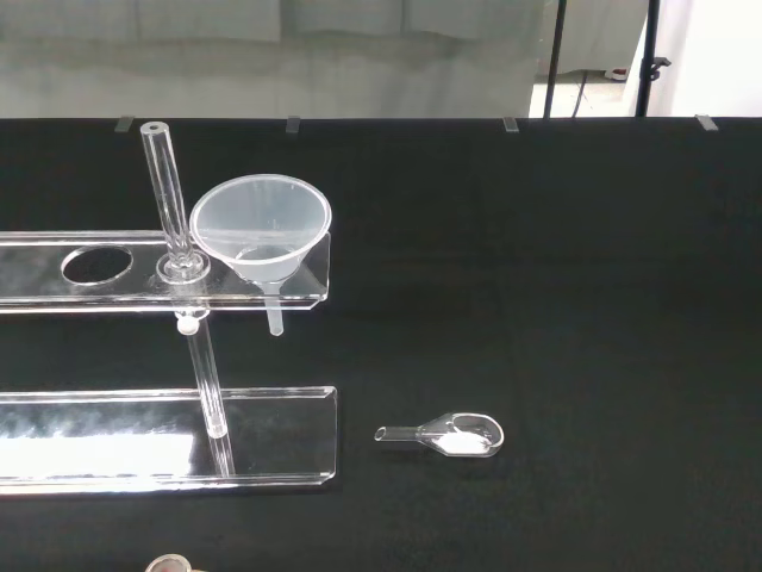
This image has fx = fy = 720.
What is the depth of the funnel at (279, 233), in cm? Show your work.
Real size ≈ 7.8 cm
Endpoints: (235, 271), (323, 196)
Size in the image = √((323 − 235)² + (271 − 196)²) = 116 px
Depth = focal length × real size ÷ size in the image = 720 × 7.8 ÷ 116 = 48.4 cm
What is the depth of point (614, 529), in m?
0.556
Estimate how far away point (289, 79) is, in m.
1.454
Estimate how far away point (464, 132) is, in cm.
102.4
